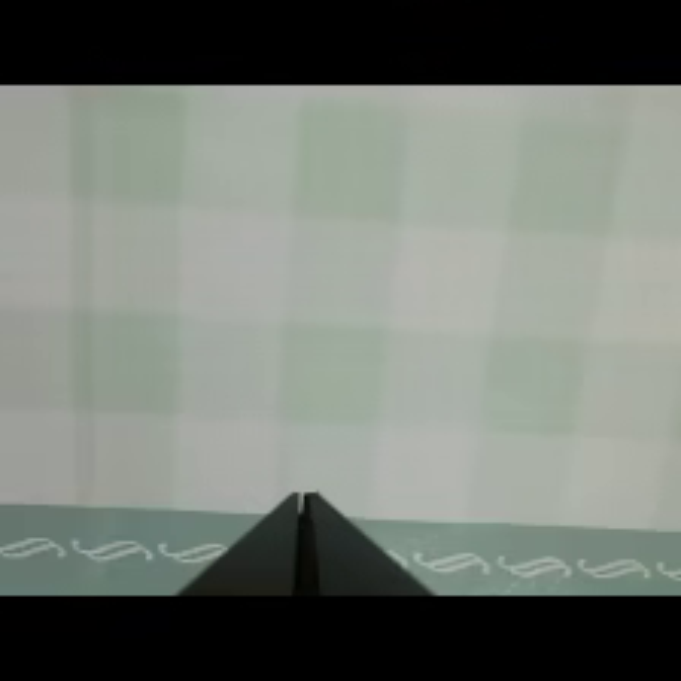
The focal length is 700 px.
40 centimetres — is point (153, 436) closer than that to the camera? yes
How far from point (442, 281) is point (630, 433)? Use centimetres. roughly 10.8 centimetres
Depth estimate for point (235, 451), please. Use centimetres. roughly 29.2 centimetres
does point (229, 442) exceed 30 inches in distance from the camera no
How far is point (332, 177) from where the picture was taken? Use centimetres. roughly 26.7 centimetres
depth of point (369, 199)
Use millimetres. roughly 270 millimetres
